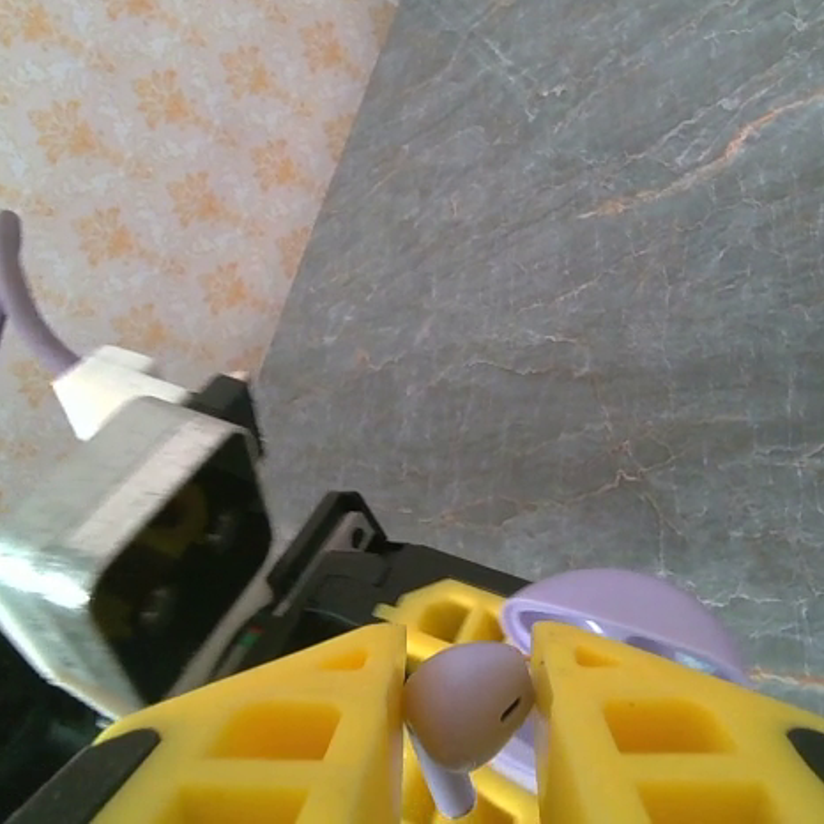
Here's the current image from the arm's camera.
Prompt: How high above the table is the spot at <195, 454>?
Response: 24.1 cm

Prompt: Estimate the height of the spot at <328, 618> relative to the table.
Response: 19.3 cm

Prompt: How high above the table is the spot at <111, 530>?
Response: 25.2 cm

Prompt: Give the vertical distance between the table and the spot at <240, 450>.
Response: 23.2 cm

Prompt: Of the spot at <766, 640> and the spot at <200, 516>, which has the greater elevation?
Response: the spot at <200, 516>

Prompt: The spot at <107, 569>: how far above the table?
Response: 25.1 cm

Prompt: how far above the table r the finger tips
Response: 21.7 cm

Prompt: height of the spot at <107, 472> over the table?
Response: 25.2 cm

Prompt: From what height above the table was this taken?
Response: 28.8 cm

